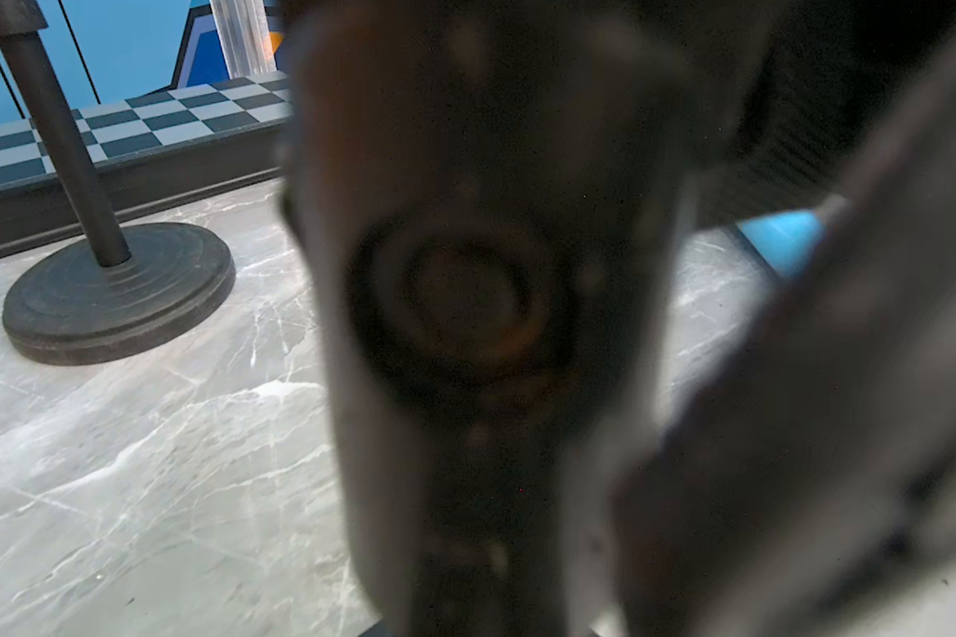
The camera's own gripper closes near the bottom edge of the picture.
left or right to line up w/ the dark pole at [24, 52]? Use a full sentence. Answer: With the gripper as reference, the dark pole at [24, 52] sits to the left.
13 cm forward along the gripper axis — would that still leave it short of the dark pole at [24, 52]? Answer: Yes
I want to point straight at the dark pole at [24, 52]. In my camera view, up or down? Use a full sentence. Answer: Going by the hand-eye camera, the hand must shift toward the dark pole at [24, 52] up.
